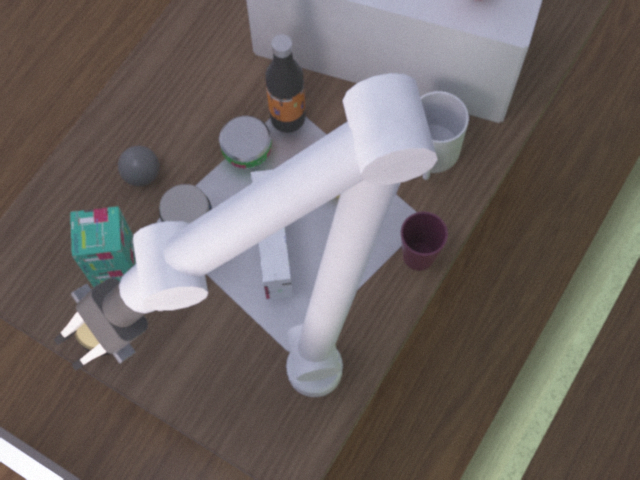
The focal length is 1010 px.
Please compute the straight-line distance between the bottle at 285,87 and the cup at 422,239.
1.1 ft
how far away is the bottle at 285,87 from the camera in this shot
5.1 ft
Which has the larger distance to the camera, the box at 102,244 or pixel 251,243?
the box at 102,244
